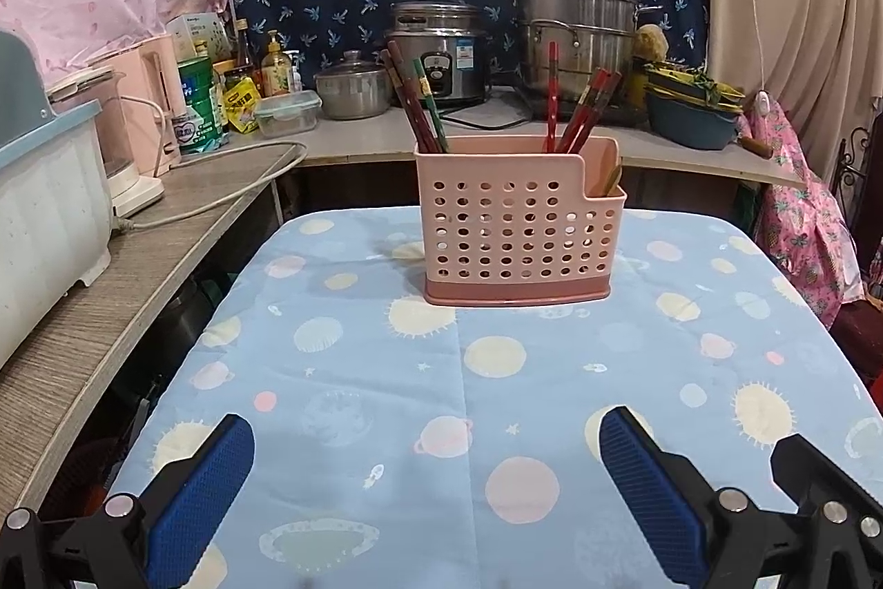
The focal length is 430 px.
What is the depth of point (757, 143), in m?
0.752
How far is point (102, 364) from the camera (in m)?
0.258
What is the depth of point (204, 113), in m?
0.741
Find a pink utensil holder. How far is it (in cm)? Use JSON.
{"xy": [516, 228], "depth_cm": 35.4}
